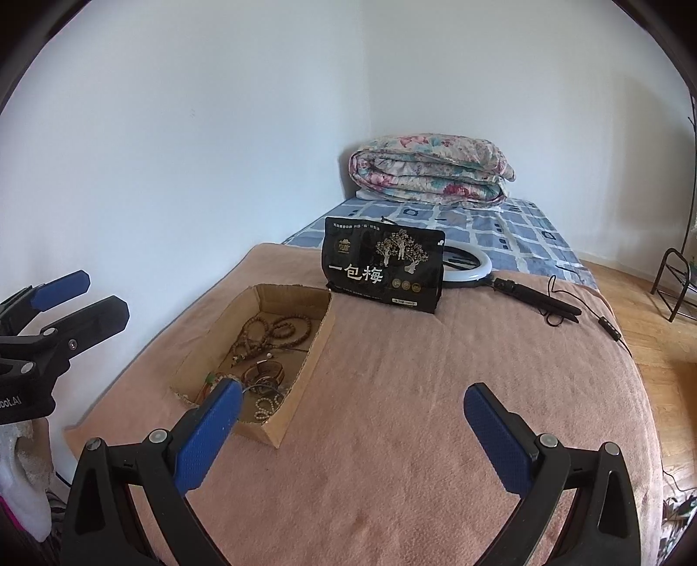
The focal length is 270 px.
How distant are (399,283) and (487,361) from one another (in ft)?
0.68

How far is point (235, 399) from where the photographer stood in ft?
0.33

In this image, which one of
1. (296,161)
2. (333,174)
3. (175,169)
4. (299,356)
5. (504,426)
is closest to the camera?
(504,426)

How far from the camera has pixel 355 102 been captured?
3.711 ft

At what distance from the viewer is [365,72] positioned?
1152 mm

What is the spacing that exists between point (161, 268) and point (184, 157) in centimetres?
25.3

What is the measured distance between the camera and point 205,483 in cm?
23.6

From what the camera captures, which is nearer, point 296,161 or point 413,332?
point 413,332

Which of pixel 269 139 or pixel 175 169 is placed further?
pixel 269 139

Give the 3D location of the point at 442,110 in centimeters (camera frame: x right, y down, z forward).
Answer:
(53.8, -111.4, 119.8)

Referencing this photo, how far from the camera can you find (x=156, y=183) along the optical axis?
0.41 meters

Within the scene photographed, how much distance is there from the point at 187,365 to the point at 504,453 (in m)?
0.39

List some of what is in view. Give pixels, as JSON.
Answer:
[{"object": "tray", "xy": [304, 383]}]

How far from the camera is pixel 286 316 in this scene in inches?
18.93

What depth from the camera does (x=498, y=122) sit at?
1.11m

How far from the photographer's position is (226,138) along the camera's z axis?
1.764 feet

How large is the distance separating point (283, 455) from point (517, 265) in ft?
2.31

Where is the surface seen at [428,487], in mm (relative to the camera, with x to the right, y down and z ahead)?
(84, 201, 231)
